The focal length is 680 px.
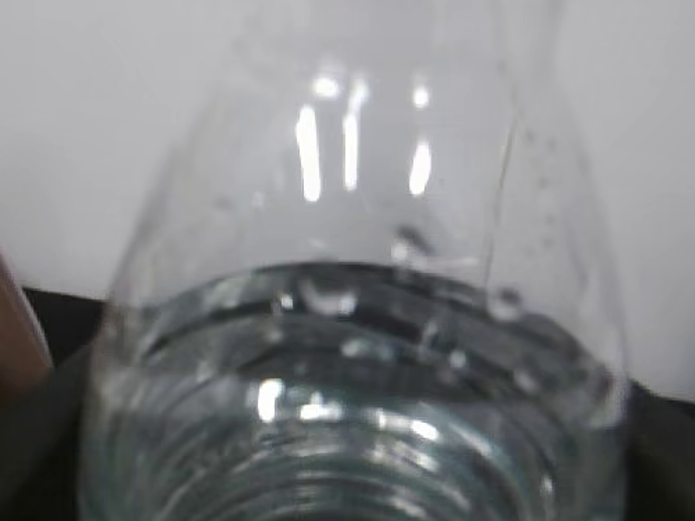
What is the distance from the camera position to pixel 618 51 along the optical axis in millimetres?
209

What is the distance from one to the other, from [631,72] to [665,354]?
106 millimetres

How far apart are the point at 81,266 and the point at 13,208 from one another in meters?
0.035

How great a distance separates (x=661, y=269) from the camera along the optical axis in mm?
240

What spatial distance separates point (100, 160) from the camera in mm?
258

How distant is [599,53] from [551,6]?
2.1cm

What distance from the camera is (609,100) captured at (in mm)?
216

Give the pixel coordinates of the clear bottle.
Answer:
[353, 383]

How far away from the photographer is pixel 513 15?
213 mm

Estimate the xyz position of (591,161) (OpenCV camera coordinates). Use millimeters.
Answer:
(81, -33, 227)

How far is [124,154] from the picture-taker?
25.5 centimetres

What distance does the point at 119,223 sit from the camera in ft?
0.885

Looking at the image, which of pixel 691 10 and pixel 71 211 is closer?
pixel 691 10

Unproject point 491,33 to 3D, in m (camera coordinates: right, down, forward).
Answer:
(0.047, -0.073, 0.219)

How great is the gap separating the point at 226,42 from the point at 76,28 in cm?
5.4

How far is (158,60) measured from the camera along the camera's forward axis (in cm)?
23.6
